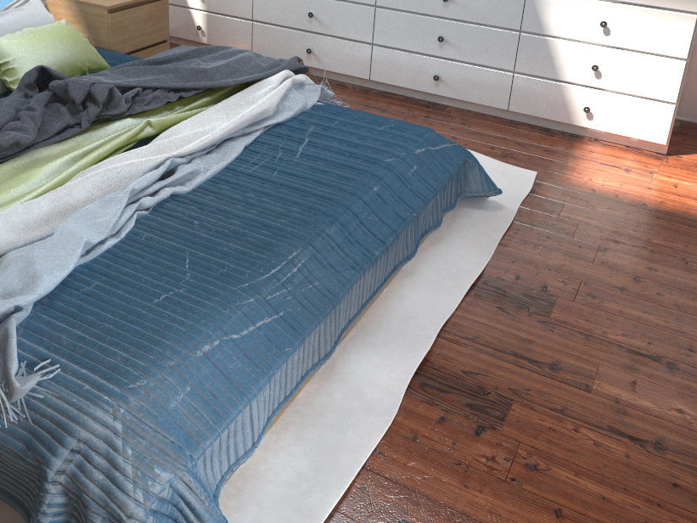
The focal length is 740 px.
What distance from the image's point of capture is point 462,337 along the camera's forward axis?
2259mm

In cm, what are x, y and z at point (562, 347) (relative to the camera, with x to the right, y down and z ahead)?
(62, 24, 225)

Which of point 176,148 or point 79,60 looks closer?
point 176,148

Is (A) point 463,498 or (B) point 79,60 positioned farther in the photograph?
(B) point 79,60

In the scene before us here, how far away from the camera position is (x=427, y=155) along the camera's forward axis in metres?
2.69

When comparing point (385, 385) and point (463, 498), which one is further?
point (385, 385)

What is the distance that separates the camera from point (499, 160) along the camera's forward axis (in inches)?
131

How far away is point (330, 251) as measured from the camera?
82.8 inches

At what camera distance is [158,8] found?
11.7ft

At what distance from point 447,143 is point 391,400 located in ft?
3.83

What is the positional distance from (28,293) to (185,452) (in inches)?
19.8

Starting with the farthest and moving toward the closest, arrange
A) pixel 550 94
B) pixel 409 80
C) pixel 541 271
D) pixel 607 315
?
pixel 409 80 > pixel 550 94 > pixel 541 271 > pixel 607 315

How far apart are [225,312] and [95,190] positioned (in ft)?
2.06

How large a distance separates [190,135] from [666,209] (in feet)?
6.27

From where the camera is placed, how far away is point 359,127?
109 inches

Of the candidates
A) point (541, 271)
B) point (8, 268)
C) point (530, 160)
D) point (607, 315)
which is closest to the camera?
point (8, 268)

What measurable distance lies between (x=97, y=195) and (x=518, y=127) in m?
2.28

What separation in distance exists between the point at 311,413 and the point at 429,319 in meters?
0.52

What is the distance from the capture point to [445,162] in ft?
8.95

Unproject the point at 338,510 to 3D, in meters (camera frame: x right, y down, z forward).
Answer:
(-0.02, 0.52, 1.73)

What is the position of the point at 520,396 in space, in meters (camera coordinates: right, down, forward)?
(0.45, 0.34, 2.07)

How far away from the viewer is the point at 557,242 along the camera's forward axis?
2758mm

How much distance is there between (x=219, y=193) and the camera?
2.26 metres
